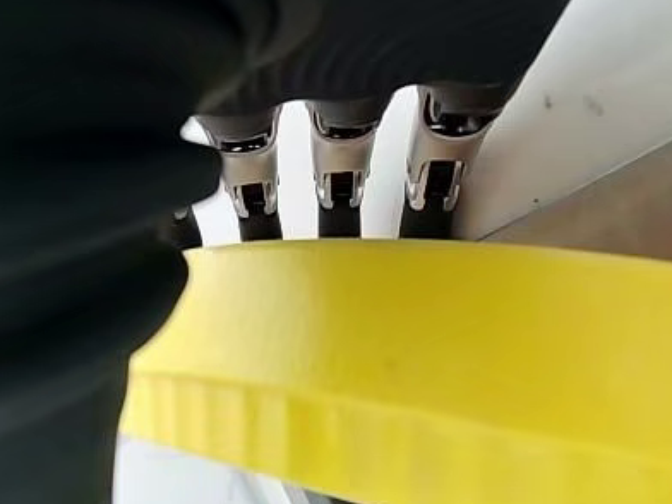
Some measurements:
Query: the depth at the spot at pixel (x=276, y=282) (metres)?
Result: 0.115 metres
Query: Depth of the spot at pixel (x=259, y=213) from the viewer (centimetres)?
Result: 14.8 centimetres
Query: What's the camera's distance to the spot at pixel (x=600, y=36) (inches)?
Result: 4.9 inches
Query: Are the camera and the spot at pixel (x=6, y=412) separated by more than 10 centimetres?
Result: no
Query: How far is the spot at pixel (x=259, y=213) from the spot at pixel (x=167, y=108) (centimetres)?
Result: 8.8 centimetres
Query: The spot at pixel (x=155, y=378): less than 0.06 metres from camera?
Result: no
